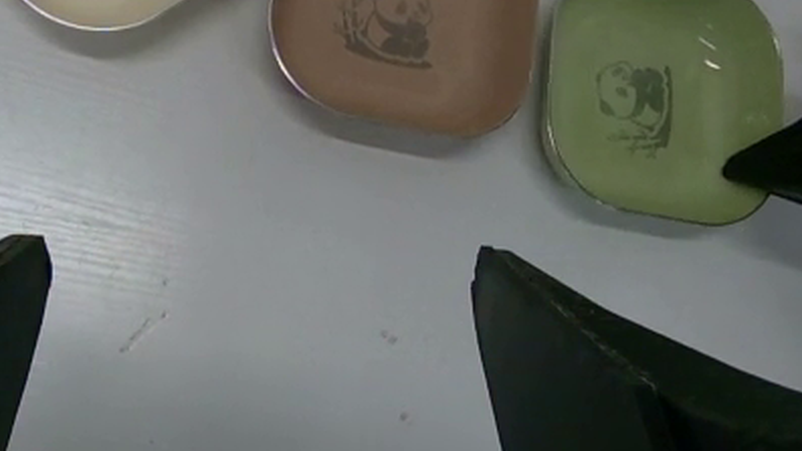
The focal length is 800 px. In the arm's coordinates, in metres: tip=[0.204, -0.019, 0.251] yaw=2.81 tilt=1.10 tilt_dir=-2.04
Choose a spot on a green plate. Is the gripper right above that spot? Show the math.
Green plate: pixel (665, 83)
Spot straight below the gripper: (151, 303)
Error right in the picture ≈ 0.297 m
Error up in the picture ≈ 0.132 m
Picture right, in the arm's axes = (cos(yaw), sin(yaw)) = (cos(2.81), sin(2.81)) = (-0.946, 0.326)
Picture up, in the arm's axes = (-sin(yaw), cos(yaw)) = (-0.326, -0.946)
Move = error right × picture right + error up × picture up = 0.297 × (-0.946, 0.326) + 0.132 × (-0.326, -0.946) = (-0.324, -0.028) m
Target = tip + move = (0.204, -0.019) + (-0.324, -0.028) = (-0.120, -0.047) m
Length of the move = √((-0.324)² + (-0.028)²) = 0.325 m
Lined up (within 0.02 m)? 0.325 ≥ 0.02, so no
